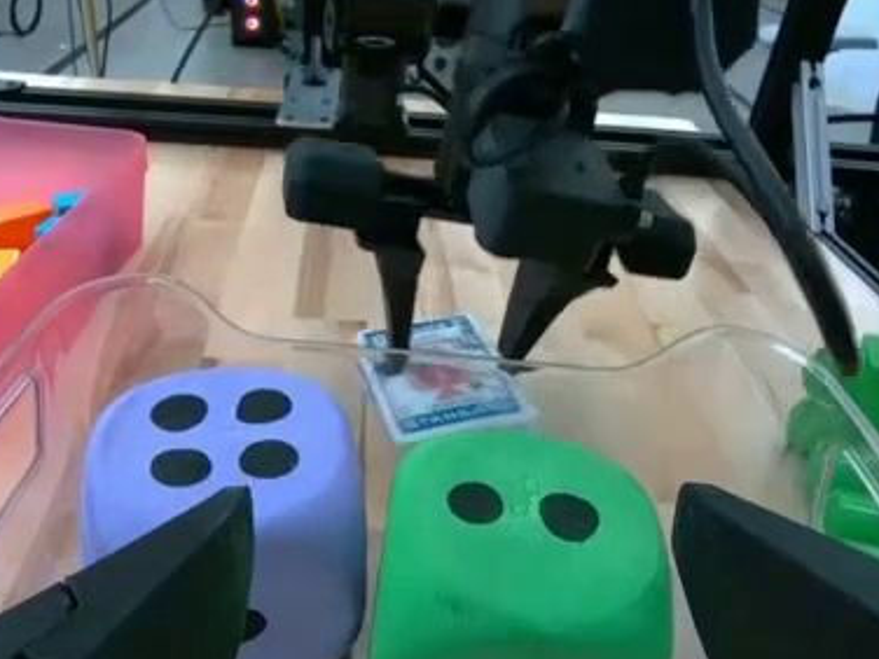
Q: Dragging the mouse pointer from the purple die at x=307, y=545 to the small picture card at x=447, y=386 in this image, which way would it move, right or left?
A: right
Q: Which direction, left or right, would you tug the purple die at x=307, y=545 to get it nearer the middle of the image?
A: right
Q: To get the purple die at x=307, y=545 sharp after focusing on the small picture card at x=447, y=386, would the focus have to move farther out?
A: no
